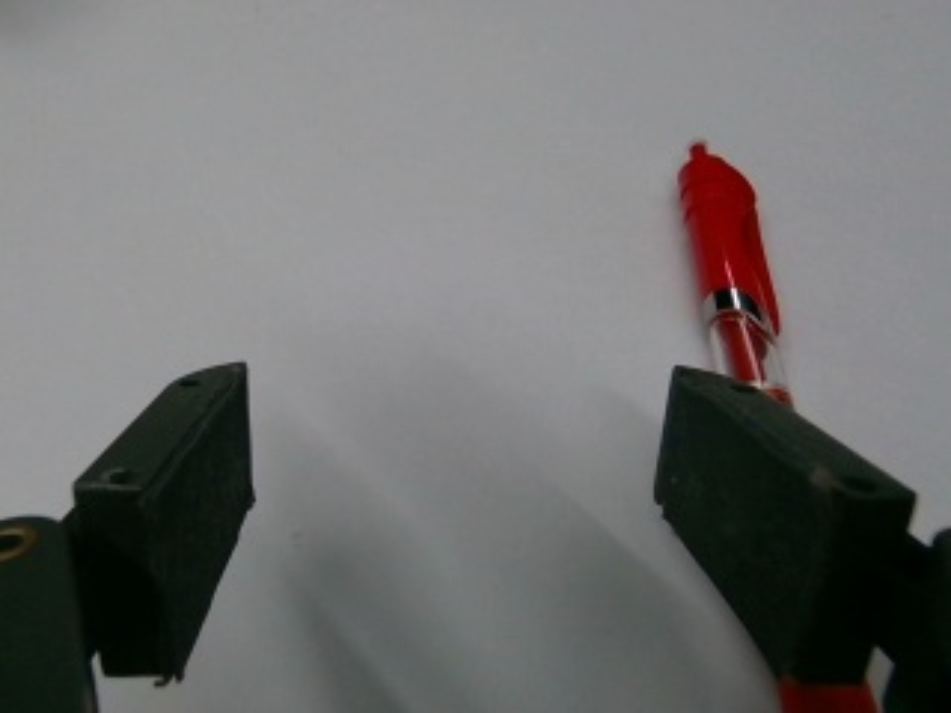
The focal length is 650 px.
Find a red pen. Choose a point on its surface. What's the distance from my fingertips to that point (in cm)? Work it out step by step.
Where the fingertips would meet: at (442, 393), depth ≈ 11.2 cm
Red pen: at (717, 197), depth ≈ 14.8 cm
Ahead = object depth - fingertip depth = 14.8 - 11.2 = 3.6 cm
Right of the fingertips ≈ 6.6 cm
Down from the fingertips ≈ -4.3 cm
Total distance = √(ahead² + right² + down²) = √(3.6² + 6.6² + (-4.3)²) = 8.7 cm
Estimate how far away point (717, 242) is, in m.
0.141
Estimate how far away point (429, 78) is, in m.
0.201
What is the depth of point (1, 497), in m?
0.126
